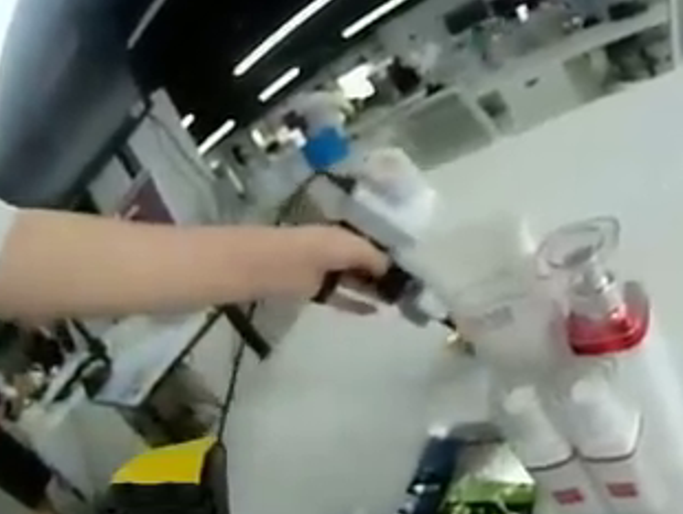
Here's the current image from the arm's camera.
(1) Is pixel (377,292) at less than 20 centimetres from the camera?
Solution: No.
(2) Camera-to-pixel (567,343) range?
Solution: 19.6 centimetres.
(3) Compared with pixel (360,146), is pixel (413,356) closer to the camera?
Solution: Yes.
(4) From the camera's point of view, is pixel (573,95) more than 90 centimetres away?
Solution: Yes.
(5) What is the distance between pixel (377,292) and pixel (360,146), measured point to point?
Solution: 281.1 centimetres.
